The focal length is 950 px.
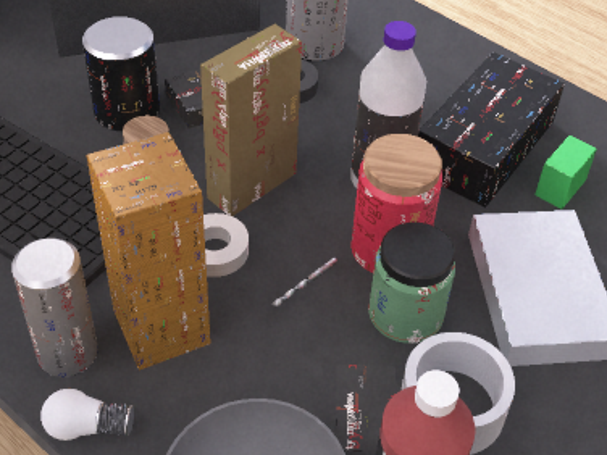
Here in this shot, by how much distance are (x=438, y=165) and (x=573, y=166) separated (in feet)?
0.667

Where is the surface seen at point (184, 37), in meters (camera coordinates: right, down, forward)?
(-0.148, -0.237, 1.190)

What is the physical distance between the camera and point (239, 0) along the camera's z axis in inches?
46.11

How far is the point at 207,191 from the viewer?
1006 mm

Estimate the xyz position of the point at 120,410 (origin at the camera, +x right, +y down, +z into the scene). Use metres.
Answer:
(-0.152, 0.152, 0.810)

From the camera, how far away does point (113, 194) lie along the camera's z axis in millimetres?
734

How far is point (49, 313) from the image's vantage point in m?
0.792

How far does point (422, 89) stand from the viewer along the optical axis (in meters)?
0.929

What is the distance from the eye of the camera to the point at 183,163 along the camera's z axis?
2.489ft

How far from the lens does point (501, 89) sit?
1.058 meters

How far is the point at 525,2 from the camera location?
2820 mm

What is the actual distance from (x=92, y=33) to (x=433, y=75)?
1.355 feet

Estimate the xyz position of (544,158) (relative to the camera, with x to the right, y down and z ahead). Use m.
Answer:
(0.275, -0.078, 1.075)

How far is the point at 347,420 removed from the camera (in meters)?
0.845

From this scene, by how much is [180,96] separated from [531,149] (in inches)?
16.03
